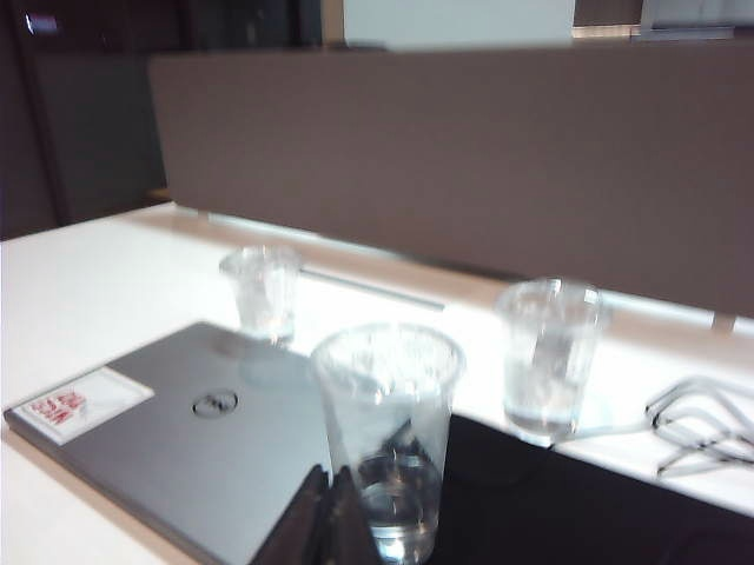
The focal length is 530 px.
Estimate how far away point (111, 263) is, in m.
0.918
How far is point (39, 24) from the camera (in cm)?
304.0
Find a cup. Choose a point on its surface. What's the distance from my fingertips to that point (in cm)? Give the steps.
Where the fingertips would meet: pixel (333, 489), depth ≈ 9.6 cm
Cup: pixel (554, 317), depth ≈ 43.5 cm
Forward = object depth - fingertip depth = 43.5 - 9.6 = 33.9 cm
Right of the fingertips ≈ 14.7 cm
Down from the fingertips ≈ -0.8 cm
Straight-line distance = √(forward² + right² + down²) = √(33.9² + 14.7² + (-0.8)²) = 37.0 cm
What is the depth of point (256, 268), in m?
0.585
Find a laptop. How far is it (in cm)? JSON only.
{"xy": [197, 429], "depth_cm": 46.7}
